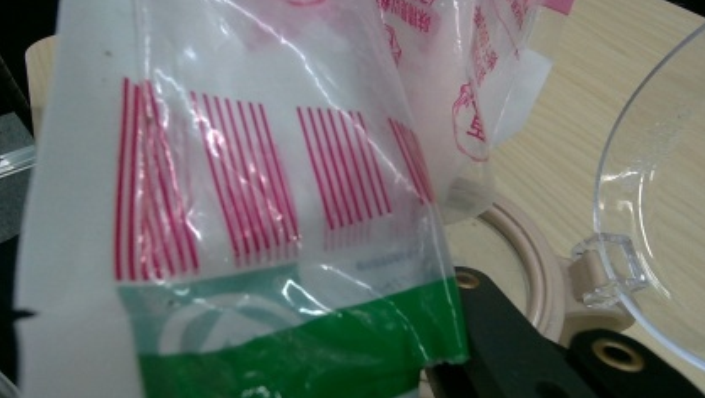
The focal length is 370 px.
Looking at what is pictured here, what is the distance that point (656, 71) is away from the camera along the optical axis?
0.316 ft

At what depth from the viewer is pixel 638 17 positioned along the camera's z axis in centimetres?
36.7

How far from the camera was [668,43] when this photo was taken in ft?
1.120

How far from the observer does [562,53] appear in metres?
0.336

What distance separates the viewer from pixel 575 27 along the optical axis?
1.180ft

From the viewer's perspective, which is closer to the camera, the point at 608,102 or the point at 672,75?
the point at 672,75

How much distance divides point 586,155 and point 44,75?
0.472 meters

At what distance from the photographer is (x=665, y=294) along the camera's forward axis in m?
0.206

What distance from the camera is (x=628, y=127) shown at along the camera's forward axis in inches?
4.17

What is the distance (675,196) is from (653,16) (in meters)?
0.237

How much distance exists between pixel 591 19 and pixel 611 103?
12.9cm

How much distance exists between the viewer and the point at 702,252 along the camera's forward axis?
0.220 m

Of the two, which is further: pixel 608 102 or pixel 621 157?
pixel 608 102

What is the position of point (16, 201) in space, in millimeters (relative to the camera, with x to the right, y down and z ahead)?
(-999, 8, 1075)

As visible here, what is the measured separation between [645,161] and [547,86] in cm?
22.9

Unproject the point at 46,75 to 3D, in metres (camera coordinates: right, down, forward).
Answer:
(-0.287, -0.116, 0.340)

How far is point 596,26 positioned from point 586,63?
0.067 meters

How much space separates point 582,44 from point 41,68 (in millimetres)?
514

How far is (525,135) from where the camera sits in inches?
10.97

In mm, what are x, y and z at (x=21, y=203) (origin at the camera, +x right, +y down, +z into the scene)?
(-983, 13, 1073)

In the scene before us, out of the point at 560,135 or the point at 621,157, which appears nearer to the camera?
the point at 621,157
